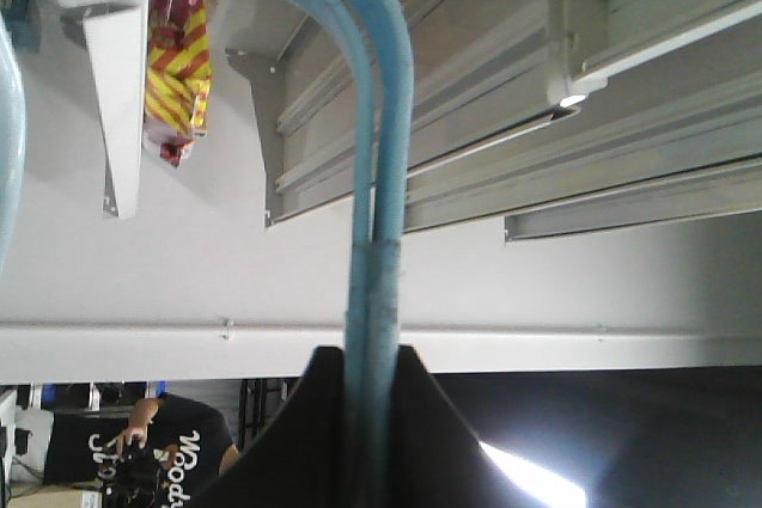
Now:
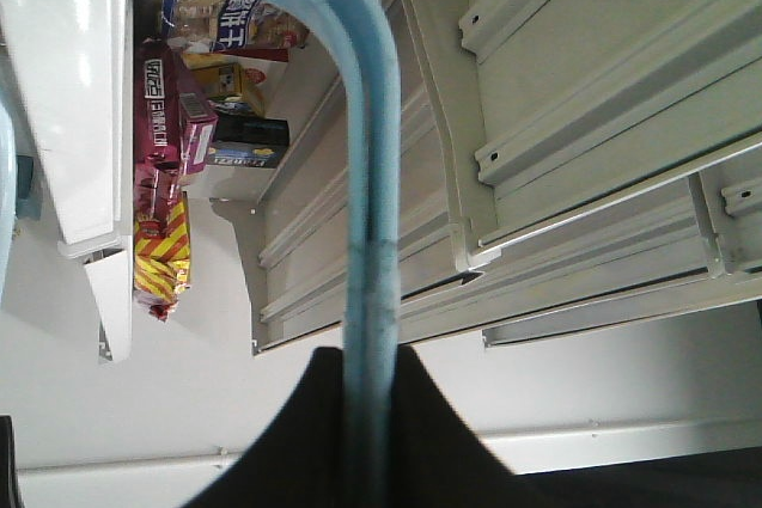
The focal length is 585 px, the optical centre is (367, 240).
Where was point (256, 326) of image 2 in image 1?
[270, 197]
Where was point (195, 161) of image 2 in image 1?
out of view
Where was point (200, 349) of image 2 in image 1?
[210, 216]
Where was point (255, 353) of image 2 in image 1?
[268, 224]
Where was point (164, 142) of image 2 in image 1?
out of view
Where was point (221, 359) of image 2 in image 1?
[232, 228]
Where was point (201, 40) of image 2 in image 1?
out of view
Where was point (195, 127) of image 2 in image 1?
out of view
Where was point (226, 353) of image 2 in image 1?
[237, 222]
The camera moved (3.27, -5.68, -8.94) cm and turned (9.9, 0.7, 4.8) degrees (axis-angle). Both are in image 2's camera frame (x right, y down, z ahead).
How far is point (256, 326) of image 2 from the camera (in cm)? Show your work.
In image 1: (270, 197)
Lens distortion: small
Corrected for the turn = (270, 197) rotated by (-9.9, -0.7, -4.8) degrees = (263, 307)
Parallax in y = 307 - 326 = -19 px
Pixels from centre = 307 - 240 = 67 px
Depth = (focal length · move down - pixels from centre · move ahead) / parallax = (585 · (-5.68) - 67 · (-8.94)) / (-19) = (-3322.8 - (-598.98)) / (-19) = -2723.82 / (-19) = 143.4 cm
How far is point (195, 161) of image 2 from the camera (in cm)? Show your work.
In image 1: out of view, so can't triangulate
Estimated depth ≈ 65.9 cm
